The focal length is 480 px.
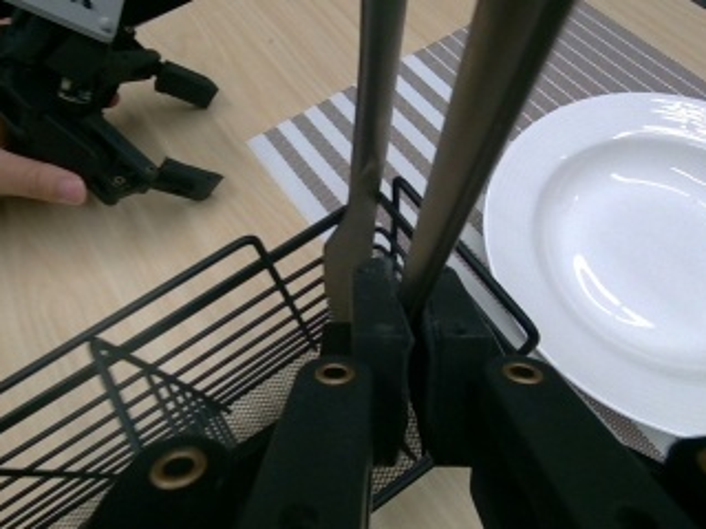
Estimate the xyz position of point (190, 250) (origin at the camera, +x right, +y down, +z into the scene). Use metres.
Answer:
(-0.105, -0.009, 0.311)

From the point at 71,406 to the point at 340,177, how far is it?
0.21 meters

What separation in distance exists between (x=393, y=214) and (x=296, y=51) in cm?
27.6

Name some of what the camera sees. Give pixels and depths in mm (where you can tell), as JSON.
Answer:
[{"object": "basket", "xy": [164, 331]}, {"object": "metal utensil handle", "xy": [475, 122]}, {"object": "plate", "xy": [687, 252], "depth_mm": 281}]

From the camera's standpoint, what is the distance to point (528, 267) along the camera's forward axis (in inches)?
10.21

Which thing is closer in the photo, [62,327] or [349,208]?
[349,208]

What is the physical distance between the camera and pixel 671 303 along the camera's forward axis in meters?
0.27

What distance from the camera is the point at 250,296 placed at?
0.962 feet

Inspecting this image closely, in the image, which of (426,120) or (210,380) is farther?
(426,120)

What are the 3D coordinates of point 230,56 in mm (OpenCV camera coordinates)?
(-99, -170, 389)

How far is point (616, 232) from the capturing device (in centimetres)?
28.9

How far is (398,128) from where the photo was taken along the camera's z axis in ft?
1.13

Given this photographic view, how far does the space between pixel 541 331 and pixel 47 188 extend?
275 mm

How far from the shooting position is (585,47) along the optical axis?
1.217 ft

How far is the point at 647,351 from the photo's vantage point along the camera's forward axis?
0.25 metres

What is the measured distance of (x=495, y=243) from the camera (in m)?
0.26

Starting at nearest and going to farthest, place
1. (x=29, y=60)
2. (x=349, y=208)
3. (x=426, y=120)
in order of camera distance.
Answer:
(x=349, y=208) < (x=29, y=60) < (x=426, y=120)

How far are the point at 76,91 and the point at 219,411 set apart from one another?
0.19 metres
